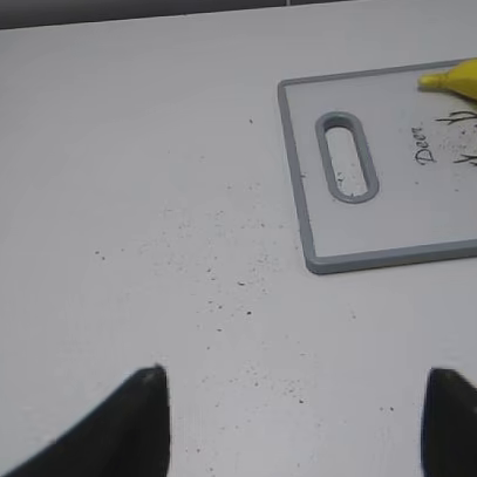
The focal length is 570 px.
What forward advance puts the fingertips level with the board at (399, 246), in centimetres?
Approximately 29 centimetres
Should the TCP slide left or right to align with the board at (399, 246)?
Right
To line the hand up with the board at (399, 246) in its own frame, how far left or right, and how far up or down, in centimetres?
8 centimetres to the right / 7 centimetres down
